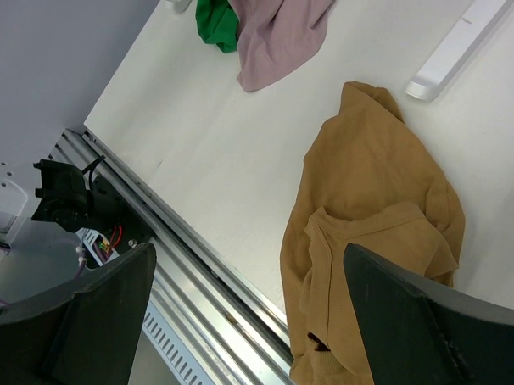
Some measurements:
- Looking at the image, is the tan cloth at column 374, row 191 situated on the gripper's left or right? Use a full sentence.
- To bring the tool in line with the tan cloth at column 374, row 191, nudge it right.
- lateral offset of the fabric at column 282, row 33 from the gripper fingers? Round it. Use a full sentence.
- The TCP must translate sideways to align with the fabric at column 282, row 33, by 5 centimetres right.
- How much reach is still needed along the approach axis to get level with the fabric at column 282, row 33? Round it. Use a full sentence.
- Counting only the direction the gripper points, the fabric at column 282, row 33 is ahead of the jaw tips by 43 centimetres.
